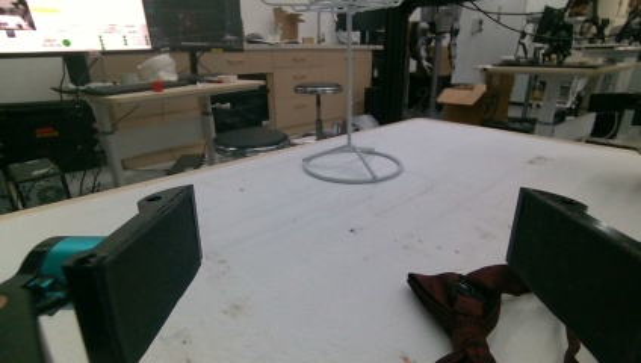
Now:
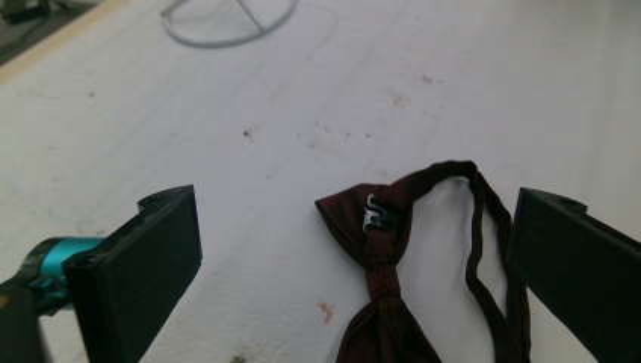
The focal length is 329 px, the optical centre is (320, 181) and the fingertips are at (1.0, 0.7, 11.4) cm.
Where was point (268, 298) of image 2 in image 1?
[351, 339]
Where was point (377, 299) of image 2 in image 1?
[465, 347]
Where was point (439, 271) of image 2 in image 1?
[532, 361]
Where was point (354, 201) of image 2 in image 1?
[443, 283]
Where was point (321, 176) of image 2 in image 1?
[412, 267]
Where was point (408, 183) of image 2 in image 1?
[496, 271]
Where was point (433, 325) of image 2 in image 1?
out of view
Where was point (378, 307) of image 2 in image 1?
[467, 353]
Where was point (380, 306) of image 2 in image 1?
[468, 352]
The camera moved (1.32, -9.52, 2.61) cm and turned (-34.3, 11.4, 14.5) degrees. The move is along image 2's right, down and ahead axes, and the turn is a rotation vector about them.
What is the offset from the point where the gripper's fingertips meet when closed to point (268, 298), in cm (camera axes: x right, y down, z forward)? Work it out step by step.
In image 1: (351, 339)
Lens distortion: small
With the camera's turn undone = (351, 339) rotated by (34.3, -11.4, -14.5) degrees = (295, 129)
Parallax in y = 129 - 298 = -169 px
Pixels from centre = 129 - 181 = -52 px
Depth = (focal length * move down - pixels from centre * move ahead) / parallax = (329 * (-9.52) - (-52) * 2.61) / (-169) = (-3132.08 - (-135.72)) / (-169) = -2996.36 / (-169) = 17.7 cm
Right of the camera = (x - centre x) * depth / focal length = (268 - 320) * 17.7 / 329 = -2.8 cm
Down from the camera = (y - centre y) * depth / focal length = (298 - 181) * 17.7 / 329 = 6.3 cm
Offset = (right, down, depth) - fingertips = (-2.8, 6.3, 17.7) - (1.0, 0.7, 11.4) = (-3.8, 5.6, 6.3) cm
Is that point where the fingertips would close? no
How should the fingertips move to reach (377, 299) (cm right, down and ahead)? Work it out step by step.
In image 1: (465, 347)
Lens distortion: small
With the camera's turn undone = (465, 347) rotated by (34.3, -11.4, -14.5) degrees = (392, 108)
Parallax in y = 108 - 299 = -191 px
Pixels from centre = 108 - 181 = -73 px
Depth = (focal length * move down - pixels from centre * move ahead) / parallax = (329 * (-9.52) - (-73) * 2.61) / (-191) = (-3132.08 - (-190.53)) / (-191) = -2941.55 / (-191) = 15.4 cm
Right of the camera = (x - centre x) * depth / focal length = (377 - 320) * 15.4 / 329 = 2.7 cm
Down from the camera = (y - centre y) * depth / focal length = (299 - 181) * 15.4 / 329 = 5.5 cm
Offset = (right, down, depth) - fingertips = (2.7, 5.5, 15.4) - (1.0, 0.7, 11.4) = (1.7, 4.8, 4.0) cm
Is that point where the fingertips would close? no
